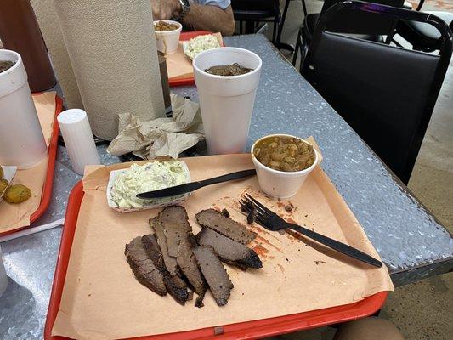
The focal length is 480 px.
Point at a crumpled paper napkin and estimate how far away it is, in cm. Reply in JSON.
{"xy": [160, 132], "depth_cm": 71.7}
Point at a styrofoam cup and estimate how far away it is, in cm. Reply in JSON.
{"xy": [226, 98], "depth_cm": 64.1}
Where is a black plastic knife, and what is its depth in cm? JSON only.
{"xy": [195, 185], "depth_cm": 64.5}
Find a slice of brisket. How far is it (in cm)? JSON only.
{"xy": [167, 277], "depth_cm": 56.9}
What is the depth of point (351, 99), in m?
0.964
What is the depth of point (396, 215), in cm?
64.7
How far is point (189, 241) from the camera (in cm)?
60.8
